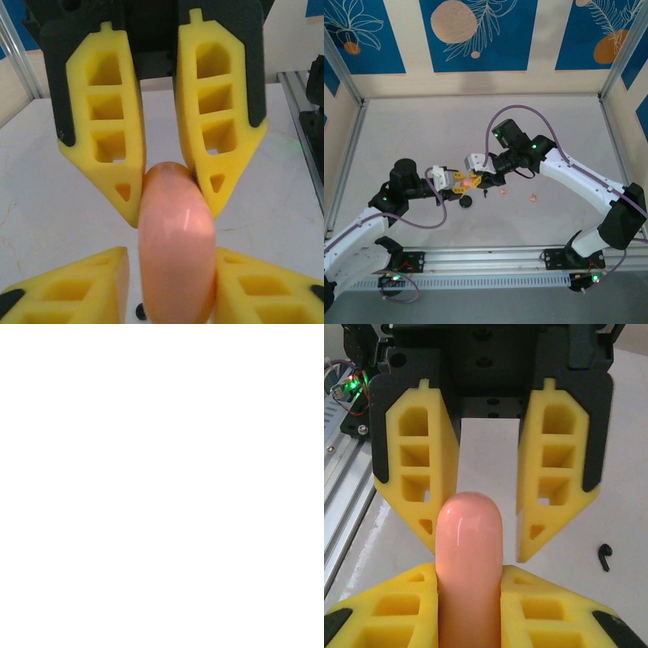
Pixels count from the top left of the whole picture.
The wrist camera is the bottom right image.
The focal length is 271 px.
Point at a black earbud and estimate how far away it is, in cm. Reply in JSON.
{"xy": [603, 556], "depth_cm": 32.4}
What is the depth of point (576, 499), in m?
0.089
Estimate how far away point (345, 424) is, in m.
0.378
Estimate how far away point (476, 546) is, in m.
0.076
